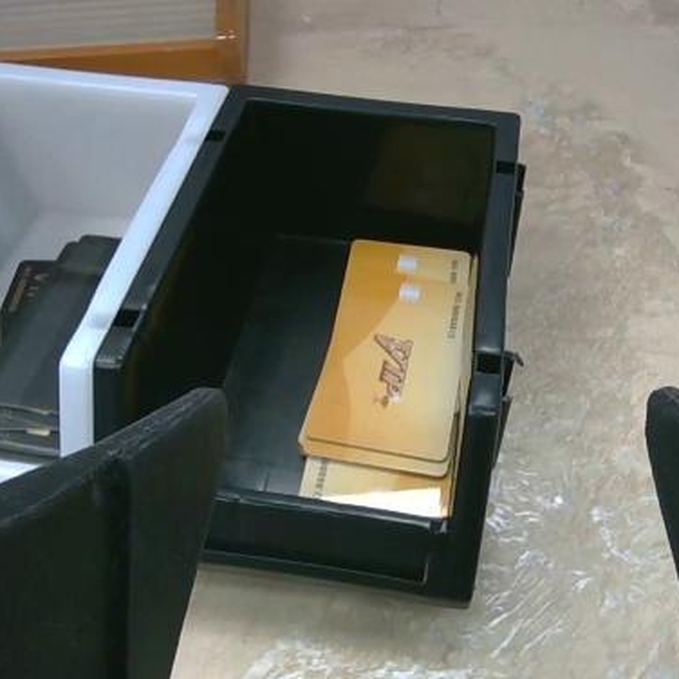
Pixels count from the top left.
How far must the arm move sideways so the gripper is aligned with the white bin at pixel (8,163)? About 19.4 cm left.
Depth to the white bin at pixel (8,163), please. The depth is 31.7 cm.
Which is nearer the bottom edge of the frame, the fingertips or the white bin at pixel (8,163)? The fingertips are nearer the bottom of the frame than the white bin at pixel (8,163).
